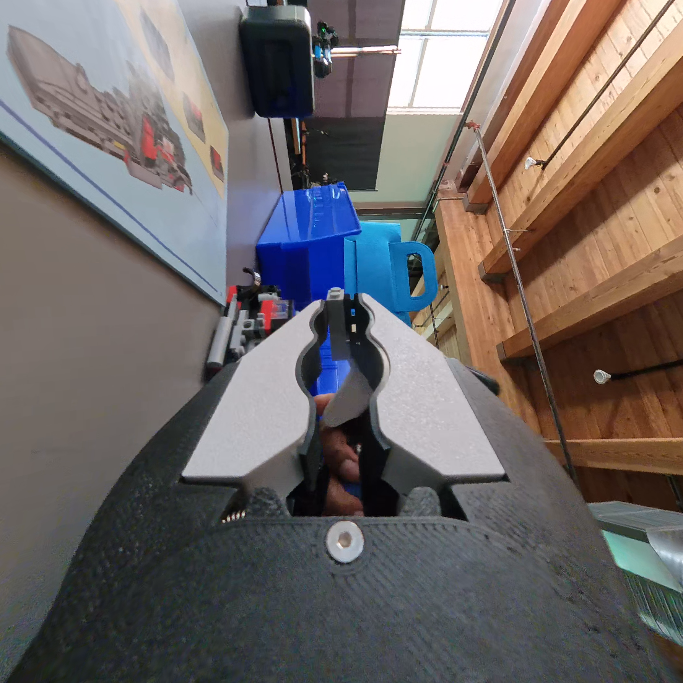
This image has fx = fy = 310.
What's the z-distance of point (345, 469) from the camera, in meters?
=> 0.226 m or so.
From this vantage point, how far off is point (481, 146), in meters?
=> That's 3.907 m.
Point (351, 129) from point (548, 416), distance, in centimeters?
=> roughly 432.2 cm
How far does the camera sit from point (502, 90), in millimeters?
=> I'd say 3581 mm.
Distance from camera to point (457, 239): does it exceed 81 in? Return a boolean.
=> True
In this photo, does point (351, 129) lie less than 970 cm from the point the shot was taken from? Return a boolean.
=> True
